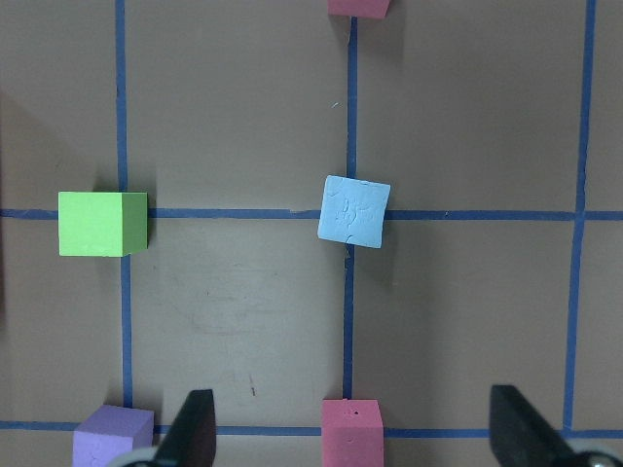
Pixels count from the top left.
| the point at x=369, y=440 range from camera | 43.8 cm |
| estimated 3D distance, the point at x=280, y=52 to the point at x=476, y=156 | 23.0 cm |
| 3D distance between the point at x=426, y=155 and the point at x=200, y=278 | 27.4 cm |
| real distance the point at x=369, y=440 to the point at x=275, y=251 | 20.9 cm |
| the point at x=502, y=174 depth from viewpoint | 47.1 cm |
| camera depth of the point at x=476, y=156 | 47.0 cm |
